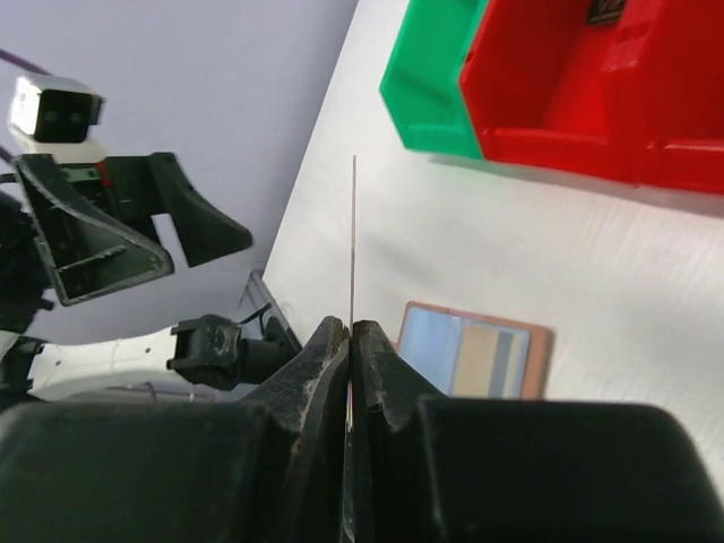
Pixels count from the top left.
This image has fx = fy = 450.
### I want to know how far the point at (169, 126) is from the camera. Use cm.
Maybe 74.0 centimetres.

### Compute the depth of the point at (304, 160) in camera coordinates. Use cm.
77.3 centimetres.

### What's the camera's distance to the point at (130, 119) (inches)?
Around 28.1 inches.

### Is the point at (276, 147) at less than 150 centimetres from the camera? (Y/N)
Y

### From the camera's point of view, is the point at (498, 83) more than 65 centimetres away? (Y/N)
N

